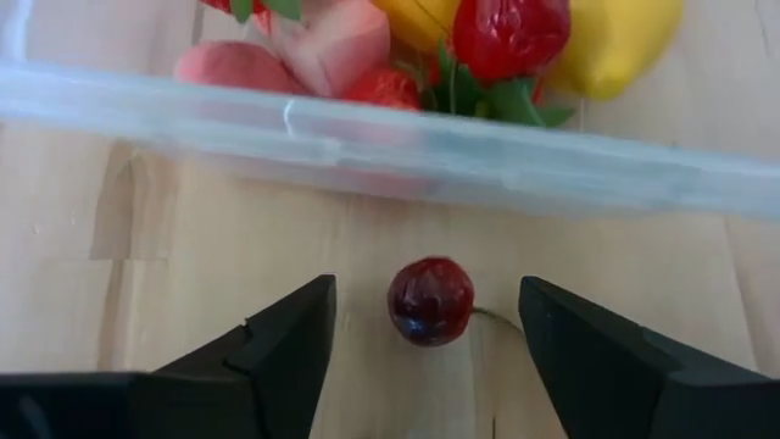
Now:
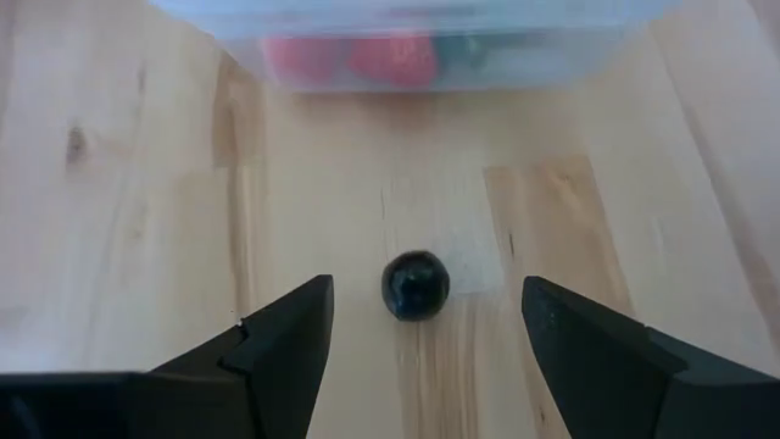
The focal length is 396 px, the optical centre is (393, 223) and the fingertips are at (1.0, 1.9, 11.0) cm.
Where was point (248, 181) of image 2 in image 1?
[140, 277]
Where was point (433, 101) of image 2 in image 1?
[418, 209]
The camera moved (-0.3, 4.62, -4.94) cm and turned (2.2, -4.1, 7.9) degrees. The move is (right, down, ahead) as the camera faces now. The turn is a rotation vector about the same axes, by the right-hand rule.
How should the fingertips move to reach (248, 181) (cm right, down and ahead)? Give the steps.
Same point in image 1: (140, 277)
Lens distortion: small
Corrected for the turn = (140, 277) rotated by (-2.2, 4.1, -7.9) degrees = (187, 321)
Disparity in y = 321 - 181 = 140 px
Pixels from centre = 321 - 223 = 98 px
Depth = (focal length · move down - pixels from centre · move ahead) / disparity = (396 · 4.62 - 98 · (-4.94)) / 140 = (1829.52 - (-484.12)) / 140 = 2313.64 / 140 = 16.5 cm
Right of the camera = (x - centre x) · depth / focal length = (248 - 393) · 16.5 / 396 = -6.0 cm
Down from the camera = (y - centre y) · depth / focal length = (181 - 223) · 16.5 / 396 = -1.8 cm
From the fingertips = (right, down, depth) - fingertips = (-6.0, -1.8, 16.5) - (1.0, 1.9, 11.0) = (-7.0, -3.7, 5.5) cm
Between the fingers? no
